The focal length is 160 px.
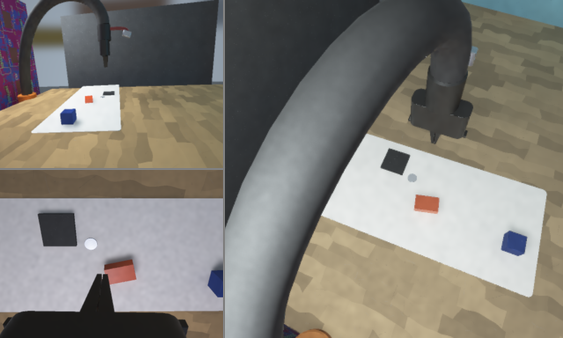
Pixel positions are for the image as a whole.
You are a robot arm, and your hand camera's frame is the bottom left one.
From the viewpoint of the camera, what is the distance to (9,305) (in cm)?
37.2

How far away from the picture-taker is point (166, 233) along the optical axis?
286mm

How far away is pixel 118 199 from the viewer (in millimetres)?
259

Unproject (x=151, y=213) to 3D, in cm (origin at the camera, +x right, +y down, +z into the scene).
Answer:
(7.1, -7.2, 26.9)

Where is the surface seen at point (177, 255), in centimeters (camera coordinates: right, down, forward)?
(13.0, 0.1, 30.8)

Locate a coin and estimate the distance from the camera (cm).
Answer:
[90,243], 29.6 cm

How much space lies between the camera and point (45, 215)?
0.27 metres

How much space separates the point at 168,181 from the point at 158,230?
3.36 inches

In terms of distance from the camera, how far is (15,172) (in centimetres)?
24.3

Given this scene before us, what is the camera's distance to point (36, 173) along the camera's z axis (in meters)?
0.24

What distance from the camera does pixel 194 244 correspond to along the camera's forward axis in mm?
296

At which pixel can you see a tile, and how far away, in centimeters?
(57, 229), 27.9 centimeters

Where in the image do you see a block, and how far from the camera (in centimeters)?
(120,272), 30.4 centimeters

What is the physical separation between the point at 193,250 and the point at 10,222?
344 mm

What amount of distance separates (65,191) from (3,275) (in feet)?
0.72

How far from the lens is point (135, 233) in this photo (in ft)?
0.94
